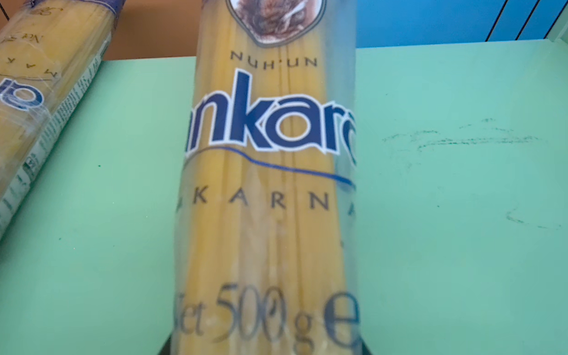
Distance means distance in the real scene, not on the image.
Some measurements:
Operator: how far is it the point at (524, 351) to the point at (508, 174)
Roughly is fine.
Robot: 8 cm
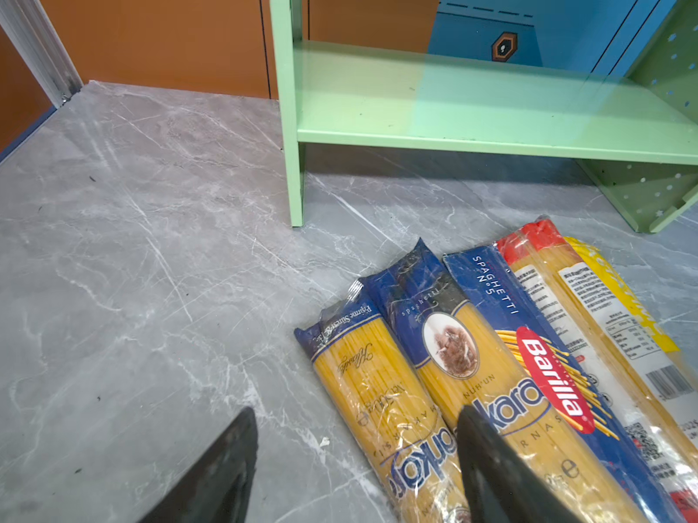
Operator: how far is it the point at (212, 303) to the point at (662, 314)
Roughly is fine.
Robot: 51 cm
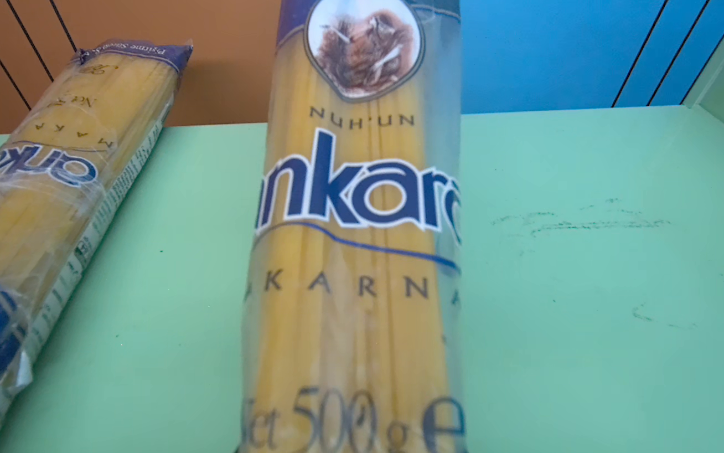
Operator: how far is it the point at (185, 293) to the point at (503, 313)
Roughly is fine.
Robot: 13 cm
